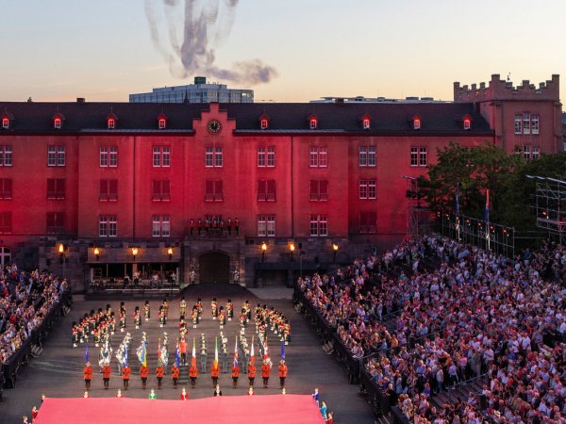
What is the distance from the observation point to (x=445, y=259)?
63.1 meters

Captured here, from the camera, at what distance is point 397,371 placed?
4256 centimetres

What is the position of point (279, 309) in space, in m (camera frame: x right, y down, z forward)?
(-0.23, 6.58, 69.50)

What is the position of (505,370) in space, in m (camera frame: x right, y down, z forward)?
(8.36, 6.00, 39.47)

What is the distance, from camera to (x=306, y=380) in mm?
49195

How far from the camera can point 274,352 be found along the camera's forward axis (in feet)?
181

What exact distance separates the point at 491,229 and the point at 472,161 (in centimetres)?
882

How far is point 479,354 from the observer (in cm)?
4179

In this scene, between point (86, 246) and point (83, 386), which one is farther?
point (86, 246)

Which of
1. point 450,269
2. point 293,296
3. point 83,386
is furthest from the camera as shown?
point 293,296

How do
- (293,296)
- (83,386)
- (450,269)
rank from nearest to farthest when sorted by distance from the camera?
(83,386)
(450,269)
(293,296)

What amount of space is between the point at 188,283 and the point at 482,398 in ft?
138

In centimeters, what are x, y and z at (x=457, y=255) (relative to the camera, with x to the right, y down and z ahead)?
(1042, 263, 6262)

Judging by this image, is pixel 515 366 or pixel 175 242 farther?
pixel 175 242

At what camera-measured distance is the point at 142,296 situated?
74944 millimetres

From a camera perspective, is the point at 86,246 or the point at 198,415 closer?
the point at 198,415

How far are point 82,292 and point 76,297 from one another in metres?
1.89

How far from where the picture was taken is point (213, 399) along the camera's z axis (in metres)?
43.4

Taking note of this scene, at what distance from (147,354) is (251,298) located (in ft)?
67.6

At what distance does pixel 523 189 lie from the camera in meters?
64.2

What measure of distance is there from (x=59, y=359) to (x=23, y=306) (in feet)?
24.0

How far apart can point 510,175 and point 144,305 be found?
26649 mm

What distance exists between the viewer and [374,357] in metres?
48.5
